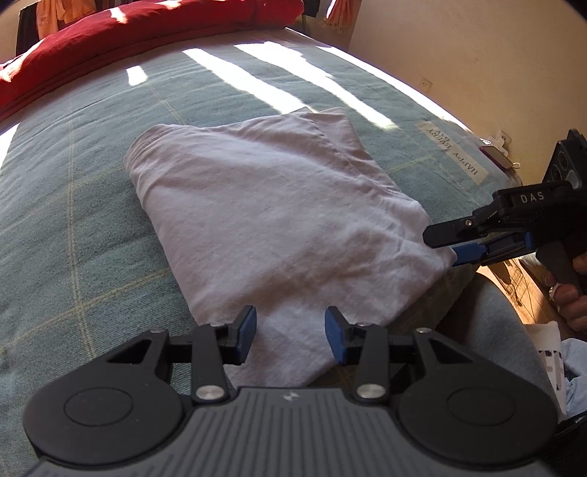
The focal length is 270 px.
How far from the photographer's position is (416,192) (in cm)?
30.2

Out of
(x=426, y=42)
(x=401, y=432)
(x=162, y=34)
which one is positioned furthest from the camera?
(x=426, y=42)

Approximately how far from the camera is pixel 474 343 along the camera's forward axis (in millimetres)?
233

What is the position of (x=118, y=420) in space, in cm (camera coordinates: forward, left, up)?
(4.4, 3.9, -4.0)

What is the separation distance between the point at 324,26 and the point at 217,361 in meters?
2.20

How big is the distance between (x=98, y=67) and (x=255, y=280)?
70.4 centimetres

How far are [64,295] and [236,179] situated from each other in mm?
185

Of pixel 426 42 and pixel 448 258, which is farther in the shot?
pixel 426 42

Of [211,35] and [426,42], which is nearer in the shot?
[211,35]

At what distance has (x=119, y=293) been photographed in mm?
182

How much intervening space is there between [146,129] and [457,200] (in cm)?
42.4

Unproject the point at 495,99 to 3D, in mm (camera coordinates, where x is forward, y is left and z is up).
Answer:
(958, -1059, 742)

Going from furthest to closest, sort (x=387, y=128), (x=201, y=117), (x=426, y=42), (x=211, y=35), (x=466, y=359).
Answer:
(x=426, y=42) → (x=211, y=35) → (x=387, y=128) → (x=201, y=117) → (x=466, y=359)

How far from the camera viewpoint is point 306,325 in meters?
0.18

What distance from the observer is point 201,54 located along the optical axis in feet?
1.61

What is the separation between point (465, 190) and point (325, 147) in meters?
0.23

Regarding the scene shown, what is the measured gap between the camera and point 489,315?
0.811 ft

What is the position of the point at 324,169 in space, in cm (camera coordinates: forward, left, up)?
(25.4, -3.4, 7.1)

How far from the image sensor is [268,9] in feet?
2.07

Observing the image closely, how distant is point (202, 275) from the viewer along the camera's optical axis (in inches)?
7.12

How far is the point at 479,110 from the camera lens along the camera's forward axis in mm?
1065

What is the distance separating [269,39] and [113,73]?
447mm

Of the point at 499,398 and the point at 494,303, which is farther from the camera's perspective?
the point at 494,303
